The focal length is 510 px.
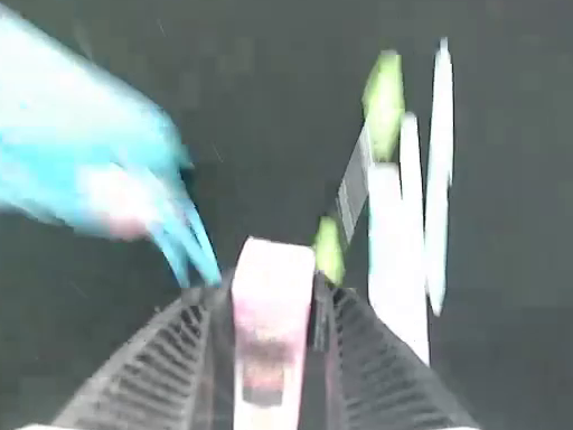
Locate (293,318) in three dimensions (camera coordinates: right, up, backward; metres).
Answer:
(0.002, -0.024, -0.119)

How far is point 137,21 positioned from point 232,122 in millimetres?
87

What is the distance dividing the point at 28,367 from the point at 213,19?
9.20 inches

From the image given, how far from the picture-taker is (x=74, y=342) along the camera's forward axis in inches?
11.23

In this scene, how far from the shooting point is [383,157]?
1.079ft

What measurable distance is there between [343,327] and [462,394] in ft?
0.778

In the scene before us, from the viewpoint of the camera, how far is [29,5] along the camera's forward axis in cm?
31.3

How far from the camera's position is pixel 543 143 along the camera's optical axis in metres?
0.345

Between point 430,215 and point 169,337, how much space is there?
253 mm

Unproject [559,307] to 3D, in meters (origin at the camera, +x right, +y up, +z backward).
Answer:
(0.176, -0.060, -0.325)

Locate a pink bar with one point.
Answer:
(271, 339)

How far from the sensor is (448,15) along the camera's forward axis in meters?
0.353

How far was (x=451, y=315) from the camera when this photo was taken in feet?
1.035

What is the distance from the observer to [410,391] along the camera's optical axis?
0.090 metres

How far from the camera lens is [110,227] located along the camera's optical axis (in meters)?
0.298
